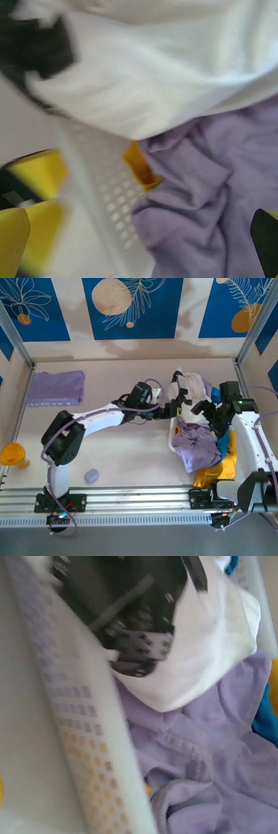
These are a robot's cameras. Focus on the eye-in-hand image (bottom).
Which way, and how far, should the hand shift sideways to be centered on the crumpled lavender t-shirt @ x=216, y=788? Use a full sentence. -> The arm's lateral step to align the jaws with the crumpled lavender t-shirt @ x=216, y=788 is 61 mm to the right.
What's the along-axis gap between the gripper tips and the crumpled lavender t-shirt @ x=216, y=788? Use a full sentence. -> To be level with the crumpled lavender t-shirt @ x=216, y=788, the gripper must still advance 93 mm.
